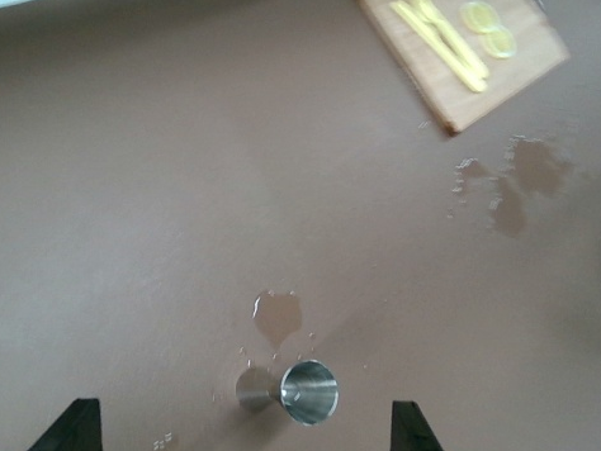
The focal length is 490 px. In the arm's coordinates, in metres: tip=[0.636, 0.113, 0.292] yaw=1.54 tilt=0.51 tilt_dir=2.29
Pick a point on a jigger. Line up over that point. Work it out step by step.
Jigger: at (297, 393)
Going straight down, the gripper lands at: (140, 374)
Error right in the picture ~ 0.105 m
Error up in the picture ~ -0.014 m
Picture right, in the arm's axes = (cos(yaw), sin(yaw)) = (cos(1.54), sin(1.54)) = (0.031, 1.000)
Picture up, in the arm's axes = (-sin(yaw), cos(yaw)) = (-1.000, 0.031)
Move = error right * picture right + error up * picture up = 0.105 * (0.031, 1.000) + (-0.014) * (-1.000, 0.031) = (0.017, 0.105) m
New position = tip + move = (0.636, 0.113) + (0.017, 0.105) = (0.653, 0.218) m
Distance to move = sqrt(0.017**2 + 0.105**2) = 0.106 m
Lined up before moving (within 0.02 m)? 0.106 >= 0.02, so no
